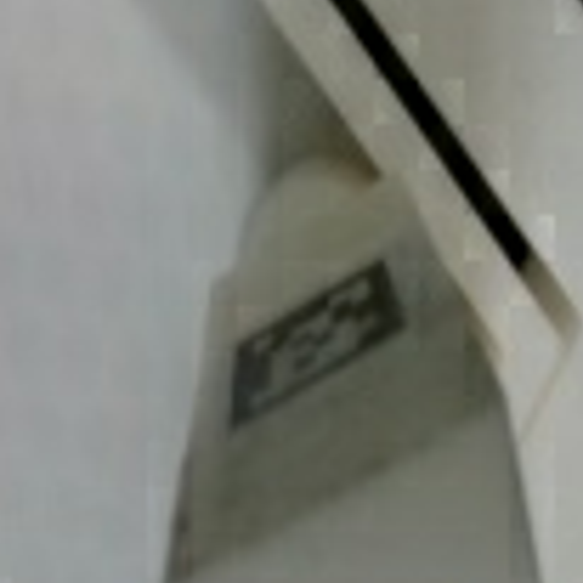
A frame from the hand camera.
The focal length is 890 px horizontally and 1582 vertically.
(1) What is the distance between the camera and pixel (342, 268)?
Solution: 11.6 centimeters
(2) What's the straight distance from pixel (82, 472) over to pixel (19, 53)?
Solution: 4.3 centimeters
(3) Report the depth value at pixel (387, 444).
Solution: 7.6 centimeters
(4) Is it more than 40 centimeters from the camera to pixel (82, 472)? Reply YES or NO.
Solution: NO
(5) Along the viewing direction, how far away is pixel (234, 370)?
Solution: 10.4 centimeters
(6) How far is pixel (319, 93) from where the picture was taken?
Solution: 15.3 centimeters
